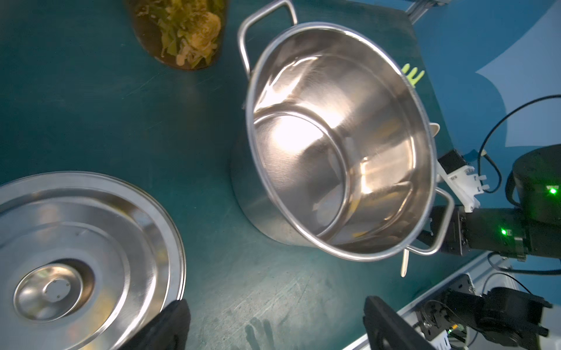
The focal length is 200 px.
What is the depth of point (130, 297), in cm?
24.6
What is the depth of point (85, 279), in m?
0.23
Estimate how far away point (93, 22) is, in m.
0.29
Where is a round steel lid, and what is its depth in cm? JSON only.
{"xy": [92, 254], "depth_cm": 23.7}
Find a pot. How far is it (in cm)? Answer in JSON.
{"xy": [334, 169], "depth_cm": 40.3}
